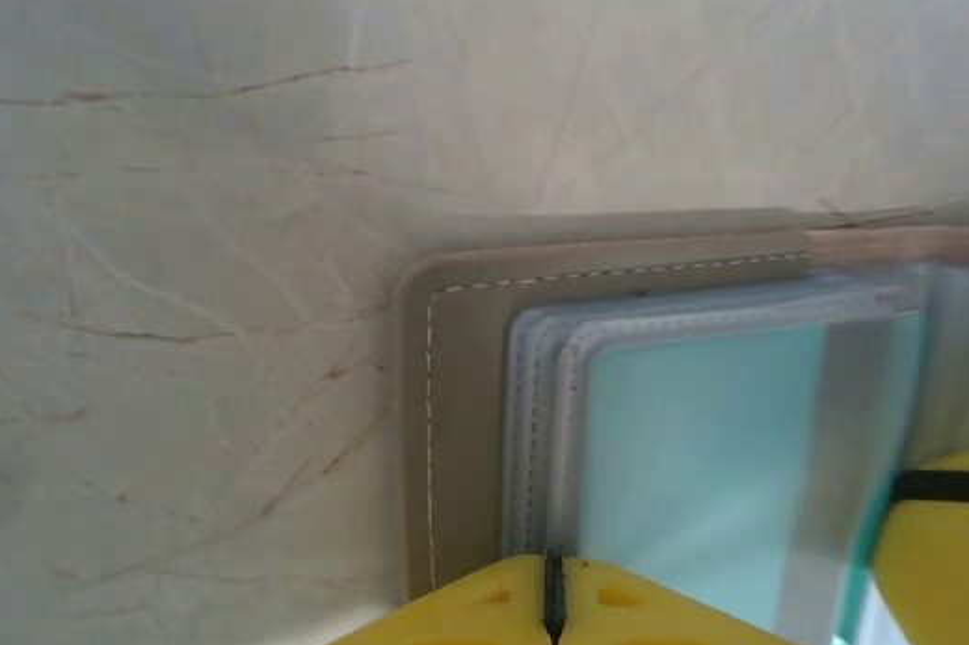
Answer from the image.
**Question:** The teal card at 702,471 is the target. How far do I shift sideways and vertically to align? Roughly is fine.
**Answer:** Right by 2 centimetres, then up by 1 centimetre

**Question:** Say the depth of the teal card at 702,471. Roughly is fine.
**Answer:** 10 centimetres

